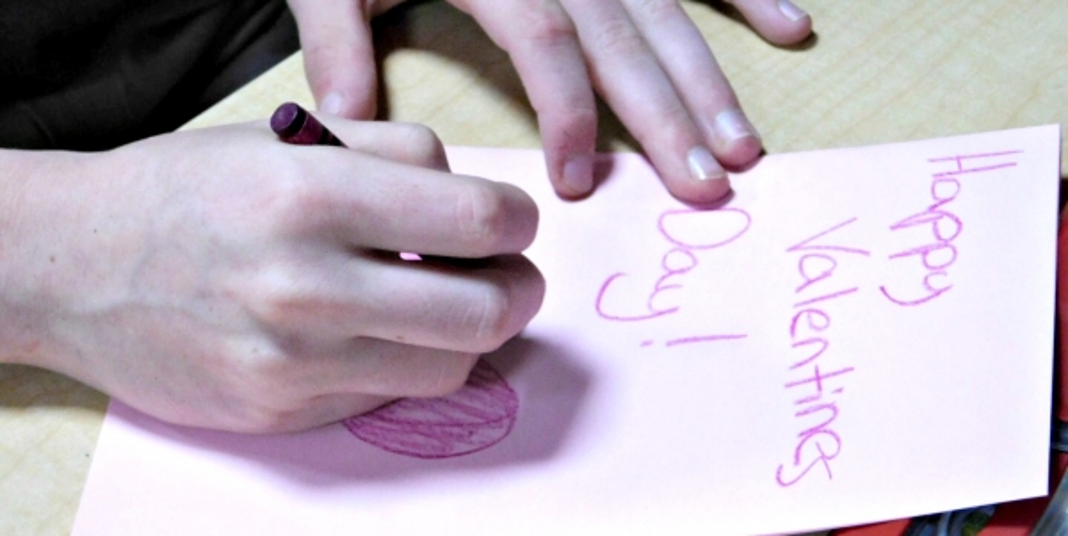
**Question:** How far back from the lens is the pink crayon @ <301, 127>?
**Answer:** 10.0 inches

**Question:** Width across the pink crayon @ <301, 127>, please.
**Answer:** 0.3 inches

